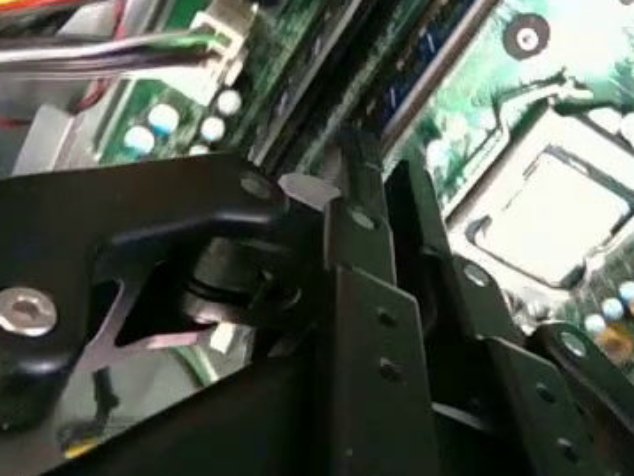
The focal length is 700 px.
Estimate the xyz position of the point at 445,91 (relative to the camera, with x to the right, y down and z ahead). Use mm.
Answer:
(34, -39, 184)

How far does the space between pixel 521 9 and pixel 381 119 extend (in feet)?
0.144

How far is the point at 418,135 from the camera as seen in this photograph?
0.191m

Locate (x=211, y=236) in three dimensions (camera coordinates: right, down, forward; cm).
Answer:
(-1.6, 0.0, 10.6)

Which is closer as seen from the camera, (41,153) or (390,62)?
(390,62)

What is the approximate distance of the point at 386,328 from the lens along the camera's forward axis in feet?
0.307

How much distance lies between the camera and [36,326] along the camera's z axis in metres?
0.072

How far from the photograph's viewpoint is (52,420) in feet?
0.250

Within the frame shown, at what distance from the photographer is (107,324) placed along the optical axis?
3.80 inches

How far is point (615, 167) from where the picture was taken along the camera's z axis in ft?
0.615

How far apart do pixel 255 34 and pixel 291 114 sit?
24 mm

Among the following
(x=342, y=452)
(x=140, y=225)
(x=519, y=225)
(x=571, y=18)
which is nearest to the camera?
(x=342, y=452)

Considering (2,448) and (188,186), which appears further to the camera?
(188,186)

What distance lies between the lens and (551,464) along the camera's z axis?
0.082 m

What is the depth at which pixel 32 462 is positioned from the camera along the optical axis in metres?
0.071

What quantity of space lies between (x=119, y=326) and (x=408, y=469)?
4.8cm

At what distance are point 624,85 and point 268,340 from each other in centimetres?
12.2

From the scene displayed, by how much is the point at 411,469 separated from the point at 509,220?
136 mm

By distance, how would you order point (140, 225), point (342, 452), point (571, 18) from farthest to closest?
1. point (571, 18)
2. point (140, 225)
3. point (342, 452)

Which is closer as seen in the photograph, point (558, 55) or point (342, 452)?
point (342, 452)

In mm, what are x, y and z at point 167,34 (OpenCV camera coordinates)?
(-31, -42, 145)

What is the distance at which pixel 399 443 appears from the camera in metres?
0.074

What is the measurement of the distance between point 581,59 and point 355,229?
0.310 ft
